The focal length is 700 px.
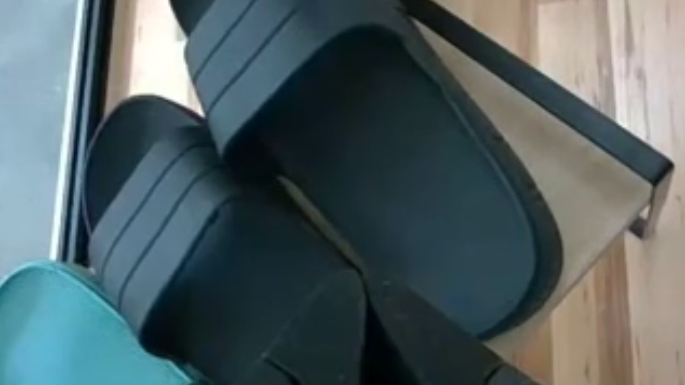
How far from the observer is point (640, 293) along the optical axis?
42.5 cm

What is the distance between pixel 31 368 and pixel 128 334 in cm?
6.3

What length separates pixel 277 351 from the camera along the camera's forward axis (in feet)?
0.25

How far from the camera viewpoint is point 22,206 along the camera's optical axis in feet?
5.97

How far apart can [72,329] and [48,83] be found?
1.71 m

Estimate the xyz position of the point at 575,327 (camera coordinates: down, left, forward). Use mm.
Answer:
(82, -142, 435)

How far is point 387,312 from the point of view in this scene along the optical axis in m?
0.09

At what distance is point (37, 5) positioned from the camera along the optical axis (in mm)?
1958

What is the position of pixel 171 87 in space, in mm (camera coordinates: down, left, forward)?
(-87, 143, 577)

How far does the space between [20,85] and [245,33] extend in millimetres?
1876

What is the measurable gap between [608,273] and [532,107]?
0.629 feet

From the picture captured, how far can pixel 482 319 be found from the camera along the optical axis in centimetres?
24.6

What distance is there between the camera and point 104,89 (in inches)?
23.76

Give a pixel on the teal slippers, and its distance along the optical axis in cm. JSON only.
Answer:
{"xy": [44, 366], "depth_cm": 35.1}

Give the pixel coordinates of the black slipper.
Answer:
(217,258)

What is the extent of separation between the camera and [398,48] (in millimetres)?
261
